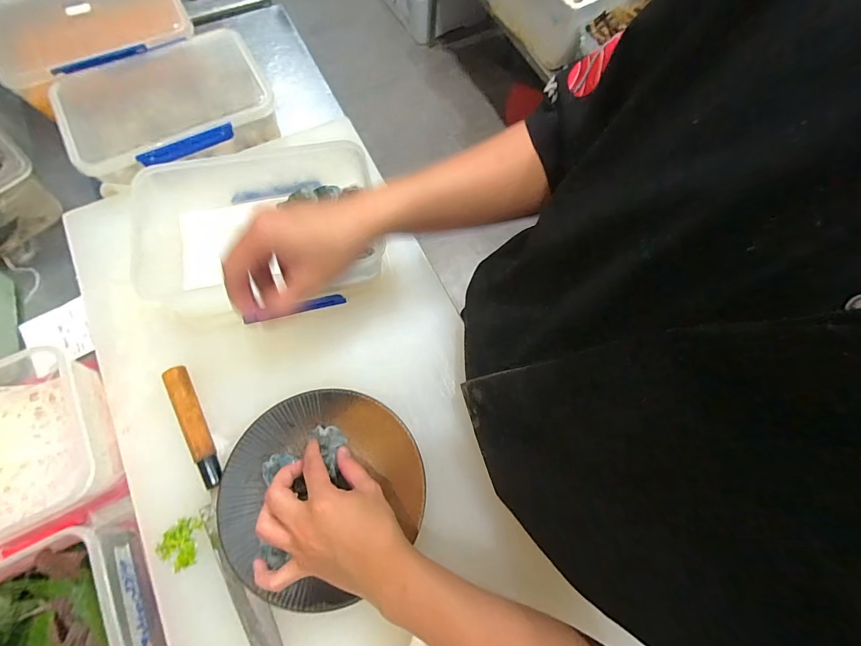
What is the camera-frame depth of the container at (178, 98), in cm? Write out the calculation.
Opposite edges: (63, 144), (268, 81)
Actual size parallel to the image plane ≈ 29.2 cm
Size in pixels = √((268 - 63)² + (144 - 81)²) = 214 px
Focal length ≈ 390 px
Distance = focal length · actual size / size in pixels = 390 · 29.2 / 214 = 53.2 cm
